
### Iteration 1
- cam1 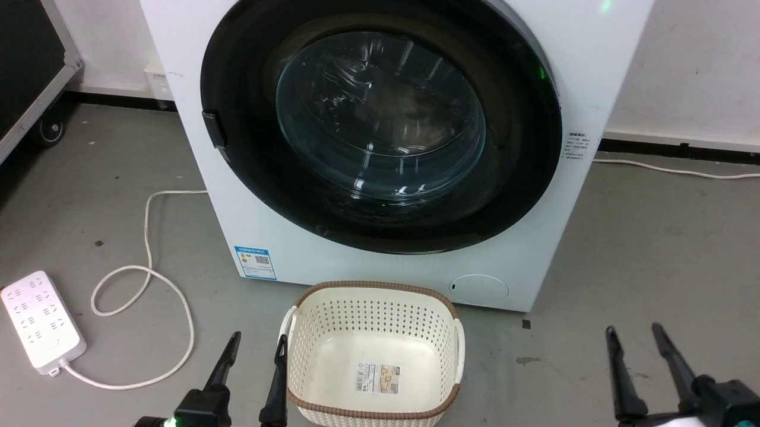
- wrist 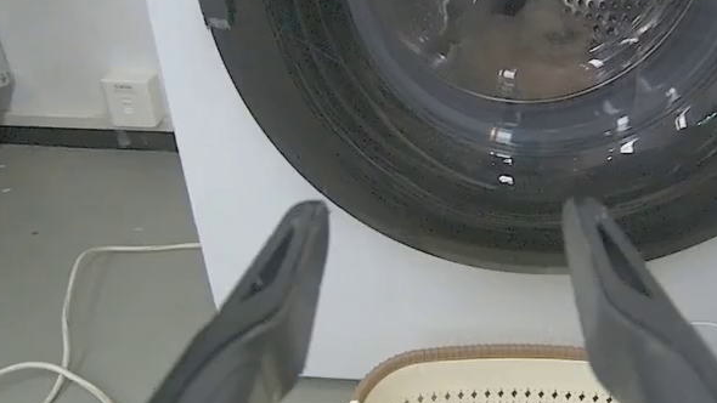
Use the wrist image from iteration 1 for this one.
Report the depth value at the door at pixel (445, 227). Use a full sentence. The camera is separated from the door at pixel (445, 227) by 50.3 centimetres.
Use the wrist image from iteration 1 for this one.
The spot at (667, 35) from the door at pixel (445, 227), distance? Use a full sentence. The direct distance between the spot at (667, 35) and the door at pixel (445, 227) works out to 24.1 centimetres.

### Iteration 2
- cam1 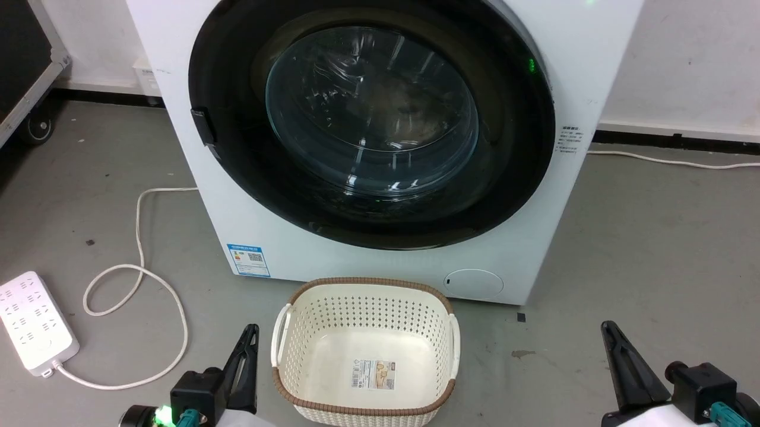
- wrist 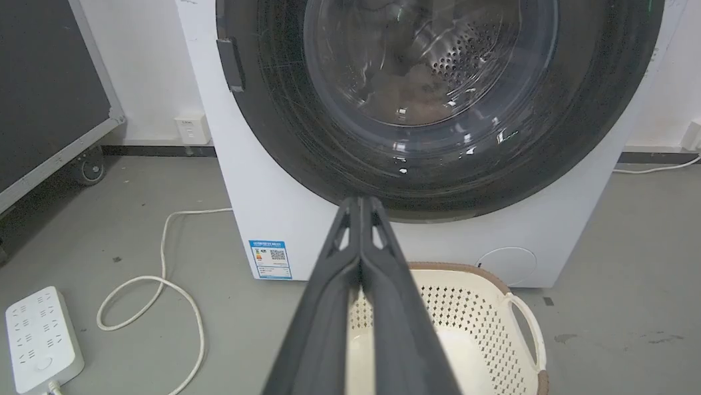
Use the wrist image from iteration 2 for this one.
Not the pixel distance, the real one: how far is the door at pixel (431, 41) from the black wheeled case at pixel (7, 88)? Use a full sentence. The segment joining the door at pixel (431, 41) and the black wheeled case at pixel (7, 88) has a length of 97.9 centimetres.
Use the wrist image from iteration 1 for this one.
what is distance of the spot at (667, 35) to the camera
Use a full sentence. Looking through the camera, the spot at (667, 35) is about 43.9 centimetres away.
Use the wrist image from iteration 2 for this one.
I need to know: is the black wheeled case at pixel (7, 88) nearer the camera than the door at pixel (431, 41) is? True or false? false
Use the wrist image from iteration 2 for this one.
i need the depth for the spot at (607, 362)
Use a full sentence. From where the picture was taken, the spot at (607, 362) is about 55.0 centimetres away.
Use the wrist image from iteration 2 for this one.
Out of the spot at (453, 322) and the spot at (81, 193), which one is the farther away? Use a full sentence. Depth comparison of the spot at (453, 322) and the spot at (81, 193): the farther is the spot at (81, 193).
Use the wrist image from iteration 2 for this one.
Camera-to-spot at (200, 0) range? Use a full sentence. The spot at (200, 0) has a depth from the camera of 38.4 centimetres.
